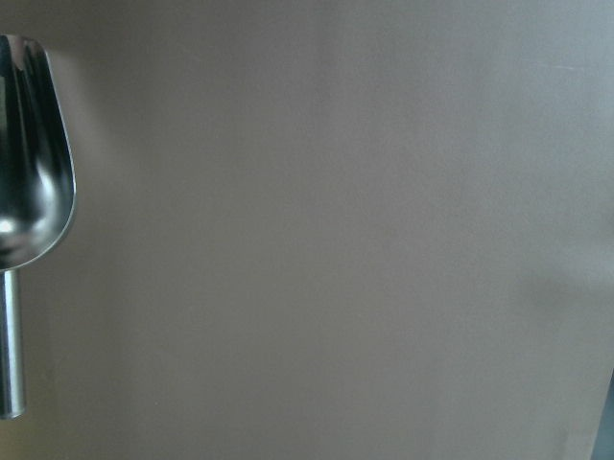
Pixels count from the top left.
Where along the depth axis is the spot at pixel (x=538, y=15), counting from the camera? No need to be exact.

33 cm.

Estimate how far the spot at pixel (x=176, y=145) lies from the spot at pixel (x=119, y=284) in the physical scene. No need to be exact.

11 cm.

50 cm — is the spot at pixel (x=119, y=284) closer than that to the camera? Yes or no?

Yes.

